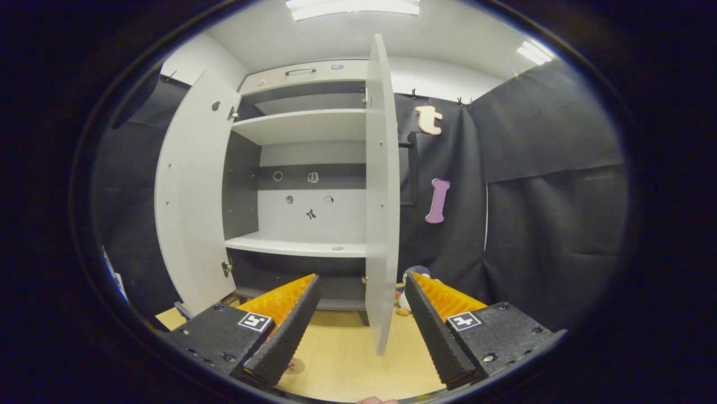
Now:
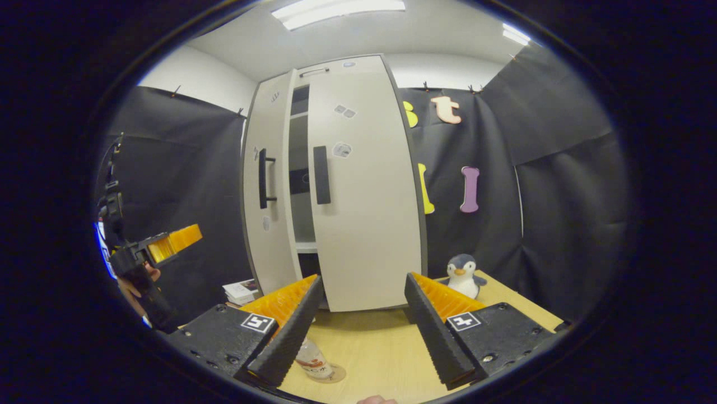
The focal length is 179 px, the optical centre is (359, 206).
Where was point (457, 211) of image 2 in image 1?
[421, 221]
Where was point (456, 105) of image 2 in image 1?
[440, 116]
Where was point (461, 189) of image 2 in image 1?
[429, 200]
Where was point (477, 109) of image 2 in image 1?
[461, 122]
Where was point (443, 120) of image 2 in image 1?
[423, 130]
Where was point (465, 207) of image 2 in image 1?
[431, 218]
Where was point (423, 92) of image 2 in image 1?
[409, 99]
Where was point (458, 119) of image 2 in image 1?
[439, 130]
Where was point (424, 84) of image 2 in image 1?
[413, 91]
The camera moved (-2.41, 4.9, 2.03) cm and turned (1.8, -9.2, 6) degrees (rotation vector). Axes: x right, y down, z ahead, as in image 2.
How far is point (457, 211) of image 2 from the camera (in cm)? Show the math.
In image 1: (421, 221)
Lens distortion: too large to triangulate
Depth ≈ 89.8 cm
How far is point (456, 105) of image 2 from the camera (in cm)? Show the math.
In image 1: (440, 116)
Lens distortion: too large to triangulate
Depth ≈ 87.8 cm
